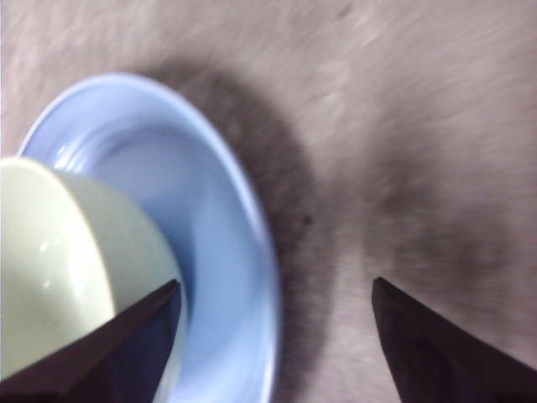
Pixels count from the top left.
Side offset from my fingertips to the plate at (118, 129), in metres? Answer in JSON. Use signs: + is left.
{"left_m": 0.080}

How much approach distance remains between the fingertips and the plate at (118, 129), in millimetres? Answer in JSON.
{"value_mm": 88}

